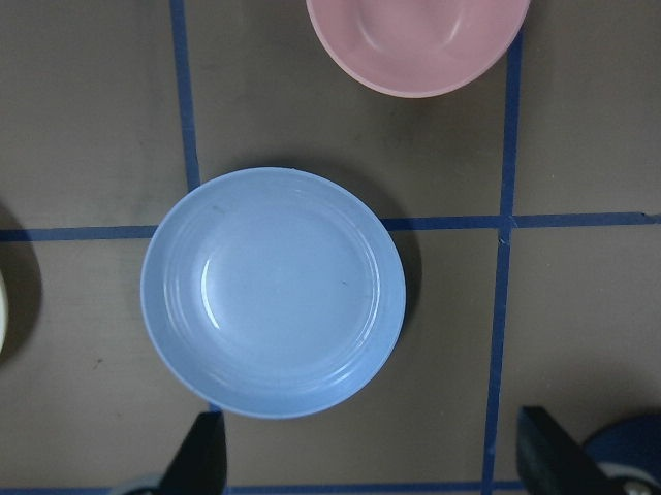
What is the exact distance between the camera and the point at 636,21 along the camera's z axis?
33.7 cm

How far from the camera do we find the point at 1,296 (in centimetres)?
36.8

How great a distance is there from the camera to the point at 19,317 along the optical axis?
39.3 centimetres

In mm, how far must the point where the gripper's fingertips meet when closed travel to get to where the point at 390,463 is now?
301

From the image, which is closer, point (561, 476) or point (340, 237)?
point (561, 476)

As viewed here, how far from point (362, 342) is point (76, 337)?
0.780ft

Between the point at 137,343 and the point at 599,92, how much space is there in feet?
1.352

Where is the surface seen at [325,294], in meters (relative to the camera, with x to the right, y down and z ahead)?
(-0.009, 0.040, 0.385)

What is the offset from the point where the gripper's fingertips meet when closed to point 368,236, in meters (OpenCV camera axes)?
(0.013, -0.066, 0.206)

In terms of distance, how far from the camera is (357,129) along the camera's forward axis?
35.8 cm

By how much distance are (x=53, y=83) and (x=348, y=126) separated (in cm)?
22.0

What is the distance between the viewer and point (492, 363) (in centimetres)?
40.1

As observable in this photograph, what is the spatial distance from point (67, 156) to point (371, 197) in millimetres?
234

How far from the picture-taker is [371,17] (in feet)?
1.089

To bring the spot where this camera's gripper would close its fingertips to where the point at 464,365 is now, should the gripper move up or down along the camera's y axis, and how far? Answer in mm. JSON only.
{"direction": "down", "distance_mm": 42}

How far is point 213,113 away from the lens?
356mm

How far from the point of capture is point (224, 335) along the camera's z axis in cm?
39.2

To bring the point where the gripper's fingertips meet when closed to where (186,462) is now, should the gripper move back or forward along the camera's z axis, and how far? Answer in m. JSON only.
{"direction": "back", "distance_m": 0.044}

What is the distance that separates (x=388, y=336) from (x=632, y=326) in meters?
0.204

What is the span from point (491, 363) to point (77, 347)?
1.140ft

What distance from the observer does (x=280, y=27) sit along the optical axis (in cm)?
34.1

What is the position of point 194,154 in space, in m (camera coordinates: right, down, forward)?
(-0.108, -0.069, 0.363)

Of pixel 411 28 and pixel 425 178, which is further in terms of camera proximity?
pixel 425 178

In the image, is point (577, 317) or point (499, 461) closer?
point (577, 317)

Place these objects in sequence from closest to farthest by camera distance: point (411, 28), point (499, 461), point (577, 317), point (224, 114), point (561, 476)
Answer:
1. point (561, 476)
2. point (411, 28)
3. point (224, 114)
4. point (577, 317)
5. point (499, 461)

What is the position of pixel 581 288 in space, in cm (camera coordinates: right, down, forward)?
(19.8, 3.6, 38.5)

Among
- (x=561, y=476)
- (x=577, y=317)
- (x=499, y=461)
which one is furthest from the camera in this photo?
(x=499, y=461)
